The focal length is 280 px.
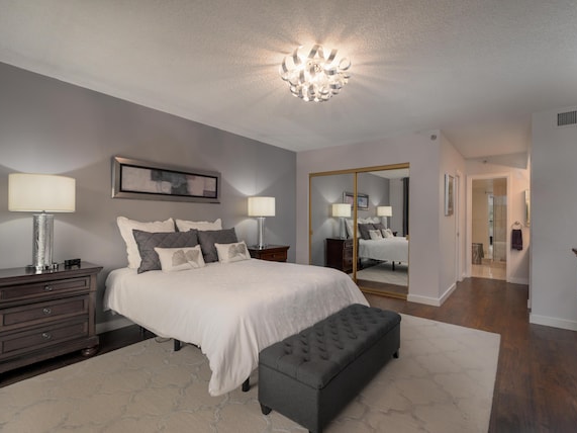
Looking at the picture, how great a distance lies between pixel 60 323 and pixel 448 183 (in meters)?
5.12

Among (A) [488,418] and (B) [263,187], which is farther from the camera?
(B) [263,187]

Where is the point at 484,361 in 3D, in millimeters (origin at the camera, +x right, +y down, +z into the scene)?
(1730, 1276, 2396)

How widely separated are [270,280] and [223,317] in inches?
28.1

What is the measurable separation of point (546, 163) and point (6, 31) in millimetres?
5320

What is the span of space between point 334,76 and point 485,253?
661 centimetres

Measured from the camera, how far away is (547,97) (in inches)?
113

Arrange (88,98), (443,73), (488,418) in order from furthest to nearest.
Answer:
(88,98) > (443,73) > (488,418)

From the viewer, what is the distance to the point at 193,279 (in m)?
2.55

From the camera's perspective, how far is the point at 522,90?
273 centimetres

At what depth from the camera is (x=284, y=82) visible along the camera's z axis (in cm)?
278

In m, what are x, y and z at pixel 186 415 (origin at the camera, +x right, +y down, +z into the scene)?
(-0.64, 1.25, 1.79)

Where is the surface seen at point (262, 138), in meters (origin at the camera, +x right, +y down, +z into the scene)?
(-0.44, -1.34, 4.79)

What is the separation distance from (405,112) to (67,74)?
3627 millimetres

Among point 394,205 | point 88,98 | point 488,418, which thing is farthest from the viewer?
point 394,205

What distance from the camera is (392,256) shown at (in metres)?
4.61

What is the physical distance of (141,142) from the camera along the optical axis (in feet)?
11.3

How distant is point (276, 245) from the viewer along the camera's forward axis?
196 inches

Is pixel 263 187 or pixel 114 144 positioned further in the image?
pixel 263 187

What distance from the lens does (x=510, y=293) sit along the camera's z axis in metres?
4.47

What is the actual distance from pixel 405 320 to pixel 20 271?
12.7ft

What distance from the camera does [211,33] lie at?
2.05 meters

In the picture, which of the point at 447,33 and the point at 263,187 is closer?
the point at 447,33
